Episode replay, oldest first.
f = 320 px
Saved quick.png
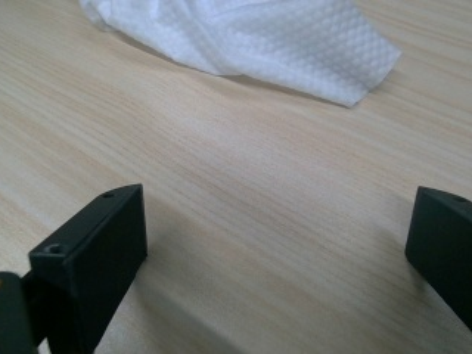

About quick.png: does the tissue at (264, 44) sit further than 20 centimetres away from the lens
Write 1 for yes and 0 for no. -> 0
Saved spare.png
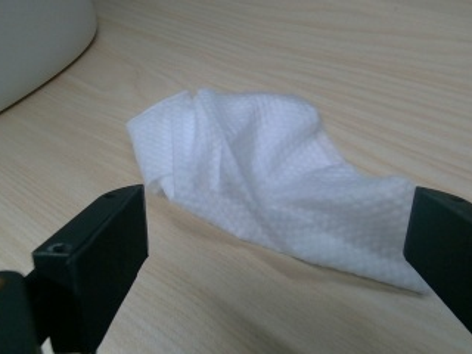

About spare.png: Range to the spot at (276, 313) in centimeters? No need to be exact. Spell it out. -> Twelve centimetres
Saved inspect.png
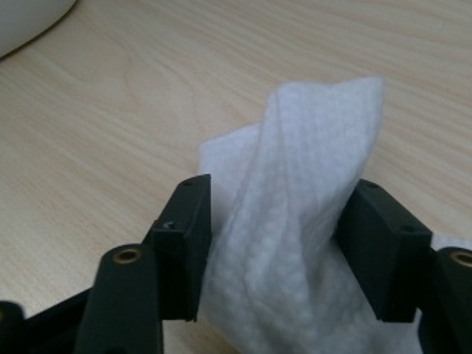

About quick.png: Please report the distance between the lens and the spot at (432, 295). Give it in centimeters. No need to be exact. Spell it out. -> Nine centimetres
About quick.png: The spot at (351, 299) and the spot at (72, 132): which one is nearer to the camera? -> The spot at (351, 299)
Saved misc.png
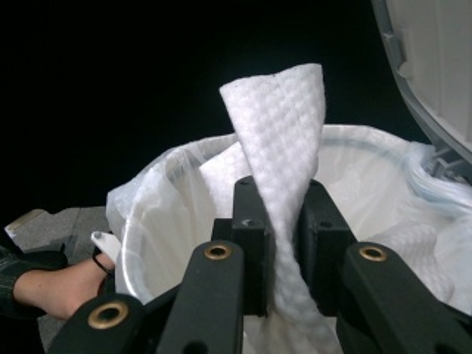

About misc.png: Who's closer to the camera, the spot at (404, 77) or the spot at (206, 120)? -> The spot at (404, 77)
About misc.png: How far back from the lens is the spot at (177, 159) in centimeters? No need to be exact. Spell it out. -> Twenty-seven centimetres
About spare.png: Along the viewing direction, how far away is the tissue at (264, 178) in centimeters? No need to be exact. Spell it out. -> Fifteen centimetres
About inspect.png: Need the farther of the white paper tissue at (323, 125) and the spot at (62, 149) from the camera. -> The spot at (62, 149)
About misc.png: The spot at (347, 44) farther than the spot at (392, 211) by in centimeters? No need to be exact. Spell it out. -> Eighty-four centimetres
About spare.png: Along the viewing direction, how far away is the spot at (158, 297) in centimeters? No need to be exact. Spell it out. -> Thirteen centimetres
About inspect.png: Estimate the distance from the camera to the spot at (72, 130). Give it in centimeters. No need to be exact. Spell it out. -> Thirteen centimetres
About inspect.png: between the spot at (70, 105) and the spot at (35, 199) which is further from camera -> The spot at (70, 105)
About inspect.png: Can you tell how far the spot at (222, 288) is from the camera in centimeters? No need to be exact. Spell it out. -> Eight centimetres
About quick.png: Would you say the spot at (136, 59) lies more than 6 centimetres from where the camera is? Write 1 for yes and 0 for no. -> 1
